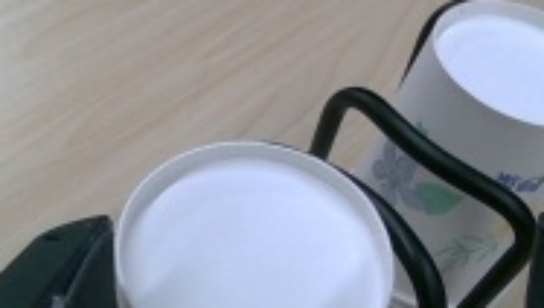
Query: The top cup at (257, 274) — depth?
[A] 8 in
[B] 19 in
[C] 5 in
[D] 12 in
Result: C
Query: The spot at (417, 178) — depth?
[A] 7 in
[B] 11 in
Result: A
Query: The spot at (208, 277) — depth?
[A] 1 in
[B] 5 in
[C] 2 in
[D] 9 in
Result: B
Query: The spot at (283, 1) — depth?
[A] 12 in
[B] 17 in
[C] 23 in
[D] 8 in
Result: B
Query: The spot at (330, 132) — depth?
[A] 22 in
[B] 8 in
[C] 13 in
[D] 37 in
Result: B
